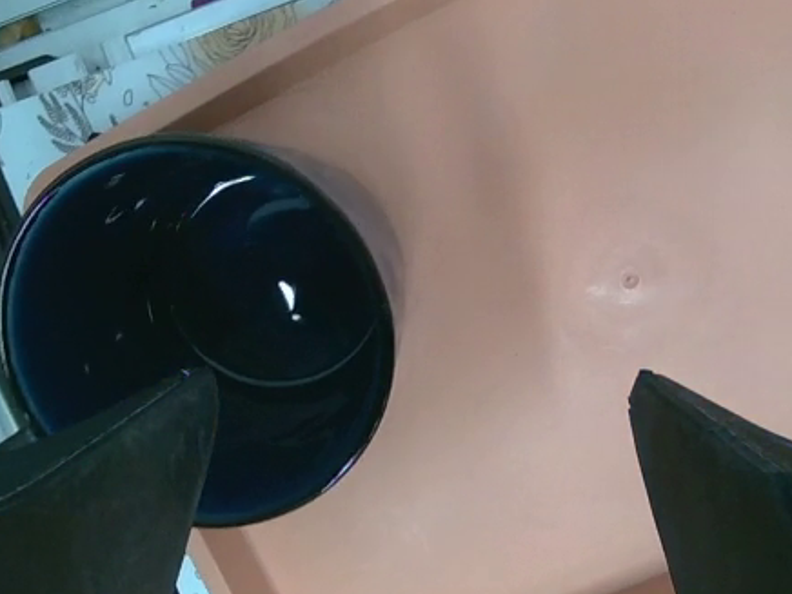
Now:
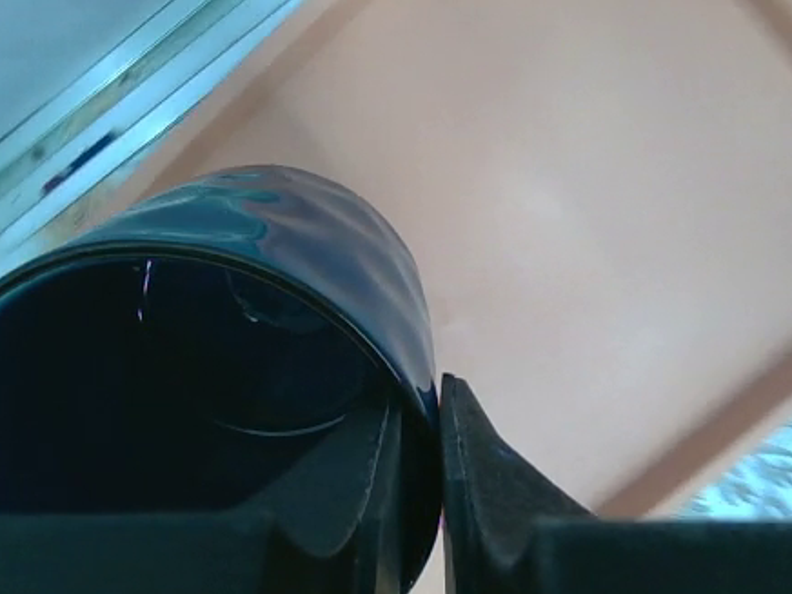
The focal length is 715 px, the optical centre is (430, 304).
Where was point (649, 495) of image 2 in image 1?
hidden
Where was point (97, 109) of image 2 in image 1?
out of view
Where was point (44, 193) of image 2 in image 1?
[193, 6]
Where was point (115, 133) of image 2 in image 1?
out of view
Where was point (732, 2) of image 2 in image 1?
out of view
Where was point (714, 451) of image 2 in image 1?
out of view
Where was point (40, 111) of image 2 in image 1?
out of view
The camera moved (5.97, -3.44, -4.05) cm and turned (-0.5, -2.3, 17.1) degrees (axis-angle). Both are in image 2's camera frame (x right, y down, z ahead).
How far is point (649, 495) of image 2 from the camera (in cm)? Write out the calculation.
In image 1: hidden, so can't triangulate
Depth by eye ≈ 29.0 cm
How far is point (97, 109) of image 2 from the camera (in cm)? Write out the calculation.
In image 1: out of view, so can't triangulate
Depth by eye ≈ 30.6 cm
